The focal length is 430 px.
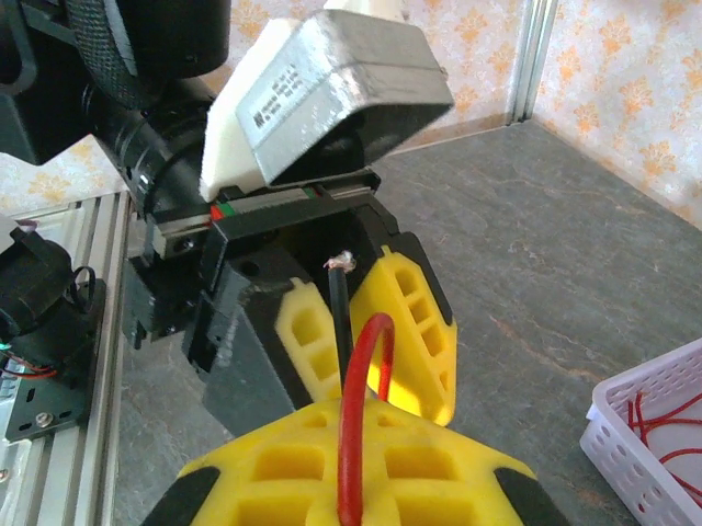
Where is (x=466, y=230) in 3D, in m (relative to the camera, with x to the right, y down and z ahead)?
(0.147, -0.038, 0.566)

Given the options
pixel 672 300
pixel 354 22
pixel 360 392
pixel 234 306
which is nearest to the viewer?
pixel 360 392

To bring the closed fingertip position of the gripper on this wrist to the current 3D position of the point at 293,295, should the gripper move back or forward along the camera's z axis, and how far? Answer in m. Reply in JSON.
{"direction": "forward", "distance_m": 0.030}

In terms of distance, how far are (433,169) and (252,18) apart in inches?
13.50

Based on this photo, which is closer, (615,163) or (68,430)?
(68,430)

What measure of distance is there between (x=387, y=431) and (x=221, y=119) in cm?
9.4

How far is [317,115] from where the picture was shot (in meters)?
0.09

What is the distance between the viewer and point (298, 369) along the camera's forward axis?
0.378ft

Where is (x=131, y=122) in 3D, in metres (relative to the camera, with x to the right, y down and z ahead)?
(-0.090, -0.055, 0.170)

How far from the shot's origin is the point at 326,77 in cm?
9.0

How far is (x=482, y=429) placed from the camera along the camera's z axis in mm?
373

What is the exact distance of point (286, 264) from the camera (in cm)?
13.0

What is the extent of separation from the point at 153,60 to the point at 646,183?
2.236 feet

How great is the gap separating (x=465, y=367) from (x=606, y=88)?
50.9cm

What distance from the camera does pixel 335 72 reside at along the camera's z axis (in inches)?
3.48

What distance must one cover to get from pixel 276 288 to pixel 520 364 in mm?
359

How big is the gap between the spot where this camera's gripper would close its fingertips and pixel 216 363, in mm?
58

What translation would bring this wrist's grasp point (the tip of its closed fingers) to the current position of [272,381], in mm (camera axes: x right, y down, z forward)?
(-22, -3, 20)

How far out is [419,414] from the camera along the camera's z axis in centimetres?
15.1

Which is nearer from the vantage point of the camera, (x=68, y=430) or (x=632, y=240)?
(x=68, y=430)

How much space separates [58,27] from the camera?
0.509ft

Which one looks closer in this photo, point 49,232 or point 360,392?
point 360,392

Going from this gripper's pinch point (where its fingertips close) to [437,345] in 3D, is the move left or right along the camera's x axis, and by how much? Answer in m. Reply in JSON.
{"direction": "right", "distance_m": 0.030}

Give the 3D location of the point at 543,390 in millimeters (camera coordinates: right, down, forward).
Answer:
(174, 122, 394)

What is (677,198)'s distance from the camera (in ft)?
1.90

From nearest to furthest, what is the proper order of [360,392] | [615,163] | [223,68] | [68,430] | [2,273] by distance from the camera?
[360,392], [2,273], [68,430], [223,68], [615,163]

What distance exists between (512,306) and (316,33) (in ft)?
1.42
